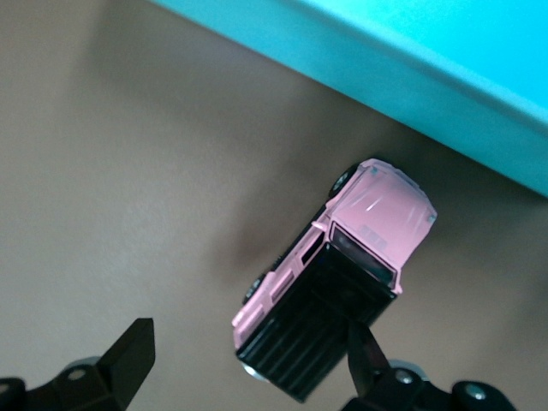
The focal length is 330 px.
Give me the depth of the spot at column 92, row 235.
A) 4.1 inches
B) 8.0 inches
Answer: B
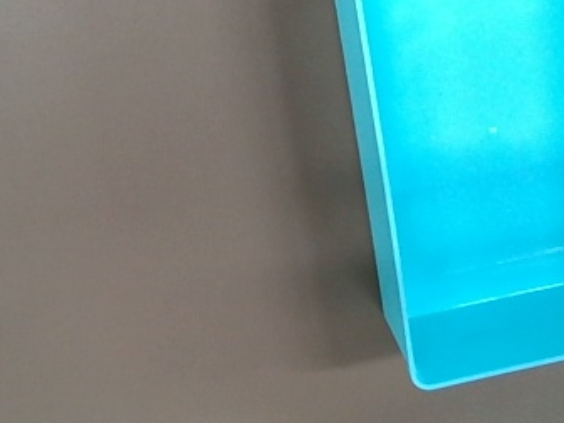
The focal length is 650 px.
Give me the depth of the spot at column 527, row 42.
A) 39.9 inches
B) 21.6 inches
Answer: B
